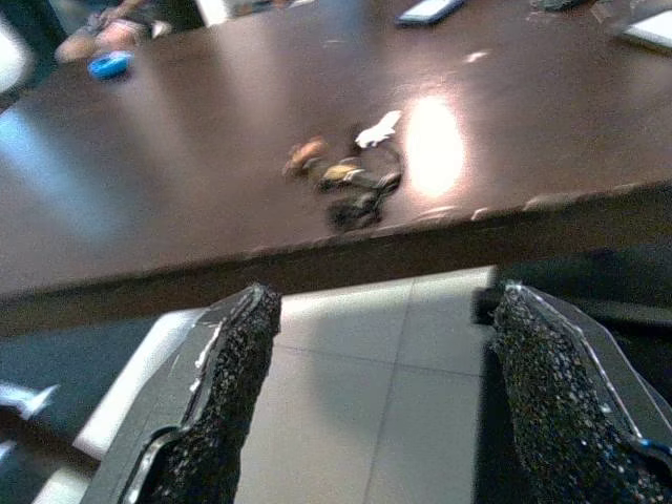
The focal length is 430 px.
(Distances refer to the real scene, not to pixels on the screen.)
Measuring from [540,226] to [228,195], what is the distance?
0.772ft

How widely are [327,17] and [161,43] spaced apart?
1.258ft

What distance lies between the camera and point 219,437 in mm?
74

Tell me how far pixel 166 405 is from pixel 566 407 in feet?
0.225

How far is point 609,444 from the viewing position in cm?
6.5

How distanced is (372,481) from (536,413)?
0.840 m

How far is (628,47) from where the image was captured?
37.5 centimetres

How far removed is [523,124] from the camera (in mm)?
329

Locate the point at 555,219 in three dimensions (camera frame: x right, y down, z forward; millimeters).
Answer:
(135, -20, 266)

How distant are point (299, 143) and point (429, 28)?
294 mm

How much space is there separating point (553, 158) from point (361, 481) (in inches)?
29.31

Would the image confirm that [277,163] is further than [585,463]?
Yes

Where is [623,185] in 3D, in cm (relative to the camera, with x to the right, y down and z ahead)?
(16.9, -4.0, 25.4)

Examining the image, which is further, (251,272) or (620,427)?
(251,272)

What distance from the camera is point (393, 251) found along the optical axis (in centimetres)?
28.2

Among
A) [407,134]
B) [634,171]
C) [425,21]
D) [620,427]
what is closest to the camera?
[620,427]

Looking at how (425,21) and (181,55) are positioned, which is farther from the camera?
(181,55)

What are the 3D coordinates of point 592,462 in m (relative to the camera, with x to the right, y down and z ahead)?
(0.040, 0.034, 0.068)

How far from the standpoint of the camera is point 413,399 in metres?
0.923

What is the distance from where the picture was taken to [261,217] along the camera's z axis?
31.8 cm

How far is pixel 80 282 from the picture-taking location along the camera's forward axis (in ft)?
1.049

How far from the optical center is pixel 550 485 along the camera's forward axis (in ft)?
0.257

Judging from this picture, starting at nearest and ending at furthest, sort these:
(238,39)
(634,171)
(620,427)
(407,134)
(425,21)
(620,427)
(634,171)
(407,134)
(425,21)
(238,39)
